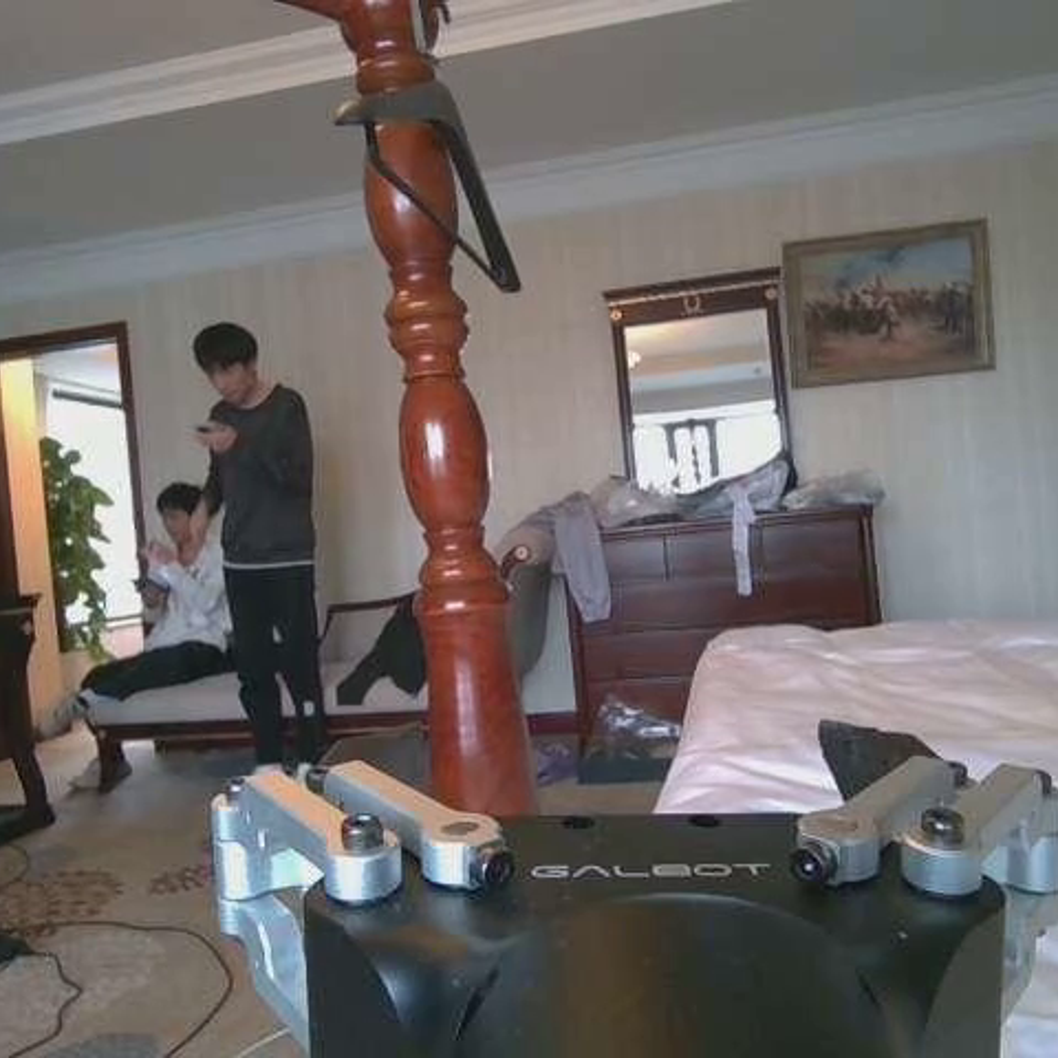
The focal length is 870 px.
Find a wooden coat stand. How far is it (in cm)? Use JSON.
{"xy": [477, 717], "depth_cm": 76.4}
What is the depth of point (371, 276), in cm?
400.4
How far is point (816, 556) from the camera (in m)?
3.21
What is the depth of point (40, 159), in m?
3.37
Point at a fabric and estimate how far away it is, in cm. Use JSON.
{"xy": [261, 479], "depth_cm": 299.3}
